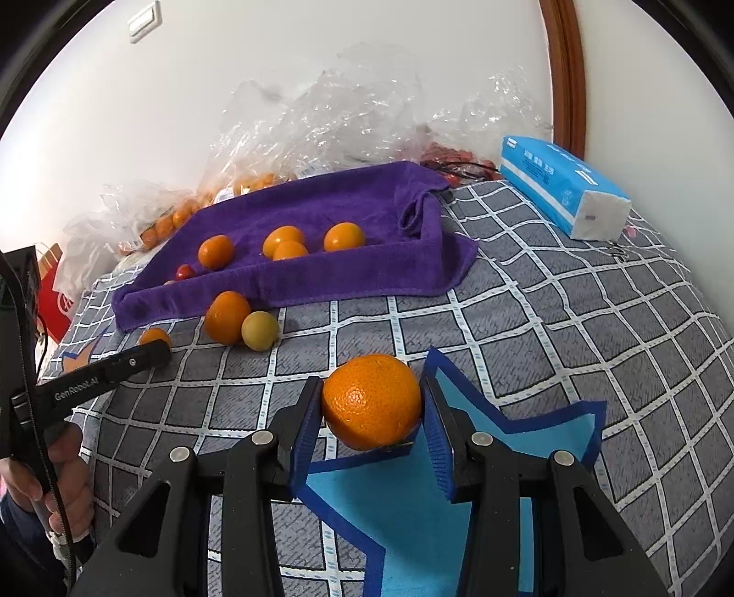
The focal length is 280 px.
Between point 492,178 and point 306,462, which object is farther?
point 492,178

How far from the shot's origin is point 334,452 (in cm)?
12.7

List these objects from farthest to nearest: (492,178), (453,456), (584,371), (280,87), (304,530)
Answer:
(280,87), (492,178), (584,371), (304,530), (453,456)

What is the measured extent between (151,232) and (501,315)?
55.9cm

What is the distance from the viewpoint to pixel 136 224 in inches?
13.41

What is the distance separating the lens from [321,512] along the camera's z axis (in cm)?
10.0

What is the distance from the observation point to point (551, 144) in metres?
0.250

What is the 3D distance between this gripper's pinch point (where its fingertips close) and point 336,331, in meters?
0.069

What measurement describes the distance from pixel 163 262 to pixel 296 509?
0.329 metres

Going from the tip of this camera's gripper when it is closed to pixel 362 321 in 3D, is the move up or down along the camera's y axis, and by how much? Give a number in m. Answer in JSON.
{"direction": "up", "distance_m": 0.031}

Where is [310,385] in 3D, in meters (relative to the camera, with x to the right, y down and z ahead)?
(-0.024, 0.029, 0.107)

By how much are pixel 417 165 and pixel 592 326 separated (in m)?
0.264

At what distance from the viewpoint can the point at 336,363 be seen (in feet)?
0.551

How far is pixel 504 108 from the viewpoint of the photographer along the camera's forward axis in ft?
1.039

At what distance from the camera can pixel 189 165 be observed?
437 mm

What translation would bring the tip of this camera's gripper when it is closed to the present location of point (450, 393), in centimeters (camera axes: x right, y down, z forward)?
(4.0, 0.6, 1.1)

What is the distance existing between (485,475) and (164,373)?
23.4cm

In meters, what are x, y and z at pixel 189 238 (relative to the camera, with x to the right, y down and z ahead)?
(-0.254, -0.103, 0.324)

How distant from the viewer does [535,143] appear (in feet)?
0.800

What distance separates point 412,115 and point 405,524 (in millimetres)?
391

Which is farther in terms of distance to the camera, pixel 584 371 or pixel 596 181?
pixel 596 181

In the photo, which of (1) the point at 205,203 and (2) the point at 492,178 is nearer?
(2) the point at 492,178

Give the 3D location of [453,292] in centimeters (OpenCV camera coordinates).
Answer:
(5.8, -1.5, 19.4)

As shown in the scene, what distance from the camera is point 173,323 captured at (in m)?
0.228

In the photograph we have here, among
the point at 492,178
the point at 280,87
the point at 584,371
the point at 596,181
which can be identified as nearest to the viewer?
the point at 584,371

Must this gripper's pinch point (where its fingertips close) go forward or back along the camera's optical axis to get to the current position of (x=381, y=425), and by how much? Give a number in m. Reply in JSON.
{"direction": "back", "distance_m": 0.033}

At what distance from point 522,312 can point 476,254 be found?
6.2cm
